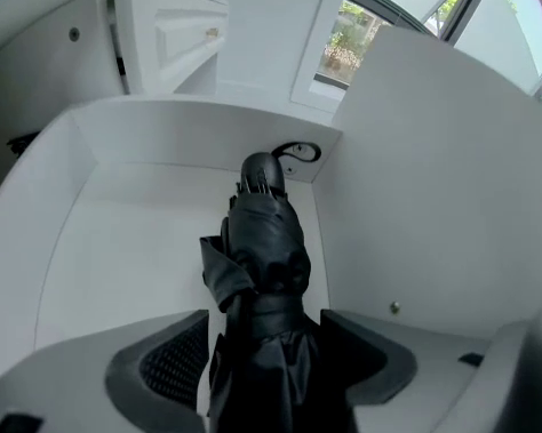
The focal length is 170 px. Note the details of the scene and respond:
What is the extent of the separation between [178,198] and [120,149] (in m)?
0.099

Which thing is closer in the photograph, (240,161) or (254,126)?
(254,126)

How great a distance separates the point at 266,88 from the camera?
883 millimetres

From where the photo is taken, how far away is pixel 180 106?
137 mm

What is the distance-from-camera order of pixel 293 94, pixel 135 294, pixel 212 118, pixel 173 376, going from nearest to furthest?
1. pixel 173 376
2. pixel 135 294
3. pixel 212 118
4. pixel 293 94

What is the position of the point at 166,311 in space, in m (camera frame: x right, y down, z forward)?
(-0.090, 0.081, 0.121)

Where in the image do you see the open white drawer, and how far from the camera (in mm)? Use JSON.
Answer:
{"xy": [117, 238], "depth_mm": 136}

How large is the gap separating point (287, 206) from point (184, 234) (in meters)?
0.105

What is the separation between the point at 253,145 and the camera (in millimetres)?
180

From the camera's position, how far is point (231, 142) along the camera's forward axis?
0.174 metres

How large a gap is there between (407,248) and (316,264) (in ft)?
0.342

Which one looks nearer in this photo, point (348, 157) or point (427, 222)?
point (427, 222)

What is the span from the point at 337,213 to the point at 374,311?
0.326 feet

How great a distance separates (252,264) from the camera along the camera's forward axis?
0.098m

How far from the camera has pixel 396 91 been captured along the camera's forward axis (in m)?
0.101

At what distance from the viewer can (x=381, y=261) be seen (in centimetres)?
11.3

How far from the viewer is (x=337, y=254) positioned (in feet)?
0.547

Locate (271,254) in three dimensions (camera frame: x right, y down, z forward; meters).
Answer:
(0.000, 0.022, 0.100)
